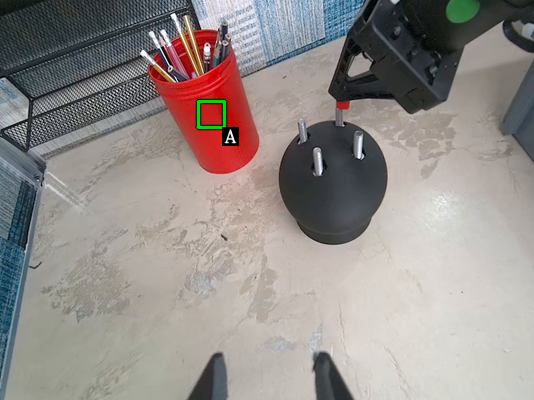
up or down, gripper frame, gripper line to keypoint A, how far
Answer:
Seen from the wrist camera, keypoint A sits off the gripper axis vertically, at 1.3 centimeters up.
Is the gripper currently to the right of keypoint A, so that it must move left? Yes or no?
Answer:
Yes.
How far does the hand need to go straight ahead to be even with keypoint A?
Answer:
Along the tool axis, keypoint A sits beyond the tool tip by 31.1 centimeters.
